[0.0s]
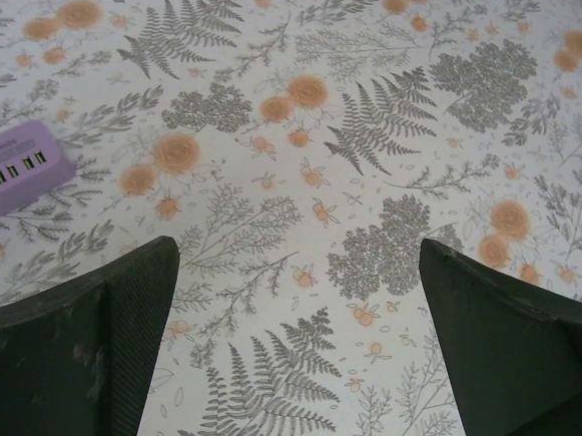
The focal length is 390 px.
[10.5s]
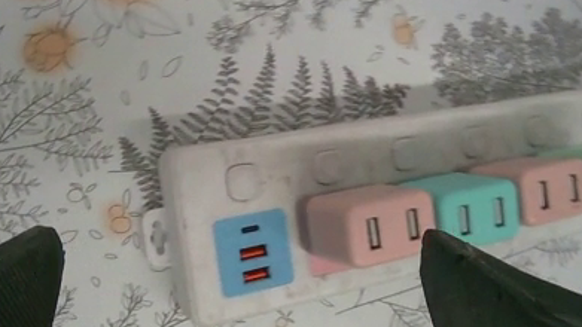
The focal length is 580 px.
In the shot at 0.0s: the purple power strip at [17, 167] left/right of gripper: left
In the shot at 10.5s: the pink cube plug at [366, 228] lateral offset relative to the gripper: right: 0.05 m
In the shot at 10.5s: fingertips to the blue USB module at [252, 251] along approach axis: 0.05 m
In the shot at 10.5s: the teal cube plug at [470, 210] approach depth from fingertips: 0.06 m
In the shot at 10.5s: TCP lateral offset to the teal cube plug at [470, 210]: right: 0.09 m
